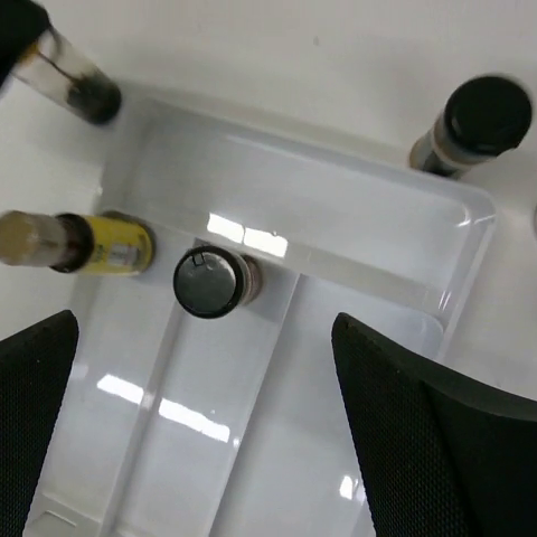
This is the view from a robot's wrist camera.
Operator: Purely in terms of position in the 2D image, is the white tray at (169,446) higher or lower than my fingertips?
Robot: The white tray at (169,446) is lower in the 2D image.
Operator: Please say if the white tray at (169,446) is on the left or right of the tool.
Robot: With respect to the fingers, the white tray at (169,446) is located on the left.
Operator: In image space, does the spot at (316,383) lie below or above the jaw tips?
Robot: In the picture, the spot at (316,383) is below the jaw tips.
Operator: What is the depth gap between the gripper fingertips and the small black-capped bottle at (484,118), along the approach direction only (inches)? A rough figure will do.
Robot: The approach-axis offset between the TCP and the small black-capped bottle at (484,118) is 5 in.
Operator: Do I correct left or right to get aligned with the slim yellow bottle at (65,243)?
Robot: To center on the slim yellow bottle at (65,243), the arm must translate left.
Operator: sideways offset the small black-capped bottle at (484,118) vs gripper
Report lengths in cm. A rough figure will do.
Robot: The left/right displacement of the small black-capped bottle at (484,118) relative to the tool tip is 14 cm to the right.
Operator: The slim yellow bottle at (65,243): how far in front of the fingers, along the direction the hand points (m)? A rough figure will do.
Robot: Counting only the direction the gripper points, the slim yellow bottle at (65,243) is ahead of the jaw tips by 0.08 m.
